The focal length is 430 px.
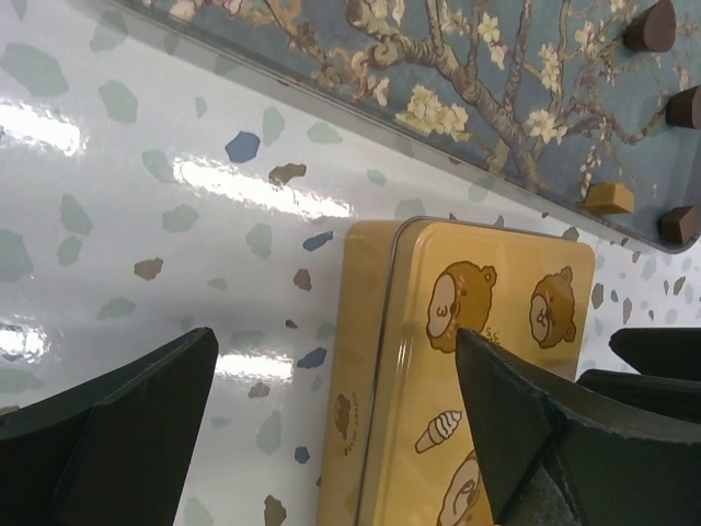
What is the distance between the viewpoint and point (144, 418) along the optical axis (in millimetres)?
97

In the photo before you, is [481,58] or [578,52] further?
[578,52]

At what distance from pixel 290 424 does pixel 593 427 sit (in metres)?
0.166

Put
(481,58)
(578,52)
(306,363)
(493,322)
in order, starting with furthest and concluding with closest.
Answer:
1. (578,52)
2. (481,58)
3. (306,363)
4. (493,322)

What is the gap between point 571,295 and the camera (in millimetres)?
208

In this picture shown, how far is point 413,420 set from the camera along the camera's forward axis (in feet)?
0.556

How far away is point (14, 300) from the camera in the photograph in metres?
0.153

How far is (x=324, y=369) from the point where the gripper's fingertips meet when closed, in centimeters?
7.1

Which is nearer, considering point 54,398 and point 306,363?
point 54,398

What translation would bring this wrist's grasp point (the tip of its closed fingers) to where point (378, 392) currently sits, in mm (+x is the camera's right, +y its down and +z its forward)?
(17, 27, 25)

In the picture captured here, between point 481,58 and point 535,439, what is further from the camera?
point 481,58

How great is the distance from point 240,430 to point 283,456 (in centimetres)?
2.7

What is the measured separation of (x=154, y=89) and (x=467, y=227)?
135 mm

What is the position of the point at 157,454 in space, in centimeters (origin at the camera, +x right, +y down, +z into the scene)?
(-4.9, 4.6, 10.4)

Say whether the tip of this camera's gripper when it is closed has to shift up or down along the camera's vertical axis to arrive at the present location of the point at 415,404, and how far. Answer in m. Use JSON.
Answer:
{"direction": "down", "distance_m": 0.030}

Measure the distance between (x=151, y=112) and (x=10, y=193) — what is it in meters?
0.057

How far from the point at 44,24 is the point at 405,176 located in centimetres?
15.9

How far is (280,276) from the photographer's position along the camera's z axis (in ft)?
0.649

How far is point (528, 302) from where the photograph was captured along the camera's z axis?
0.193 meters

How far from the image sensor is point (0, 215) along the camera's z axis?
5.85 inches

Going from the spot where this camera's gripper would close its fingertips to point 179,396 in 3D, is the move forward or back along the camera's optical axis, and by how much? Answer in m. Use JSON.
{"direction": "back", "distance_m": 0.032}

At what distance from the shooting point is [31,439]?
6.4cm

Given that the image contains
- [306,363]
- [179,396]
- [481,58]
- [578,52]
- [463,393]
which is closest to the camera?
[179,396]

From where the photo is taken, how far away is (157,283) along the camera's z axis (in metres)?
0.174

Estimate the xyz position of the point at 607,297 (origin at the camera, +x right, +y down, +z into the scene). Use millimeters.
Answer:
(186, 23, 316)

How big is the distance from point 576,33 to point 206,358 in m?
0.280

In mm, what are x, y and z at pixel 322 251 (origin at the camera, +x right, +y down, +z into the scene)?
(-17, -7, 206)
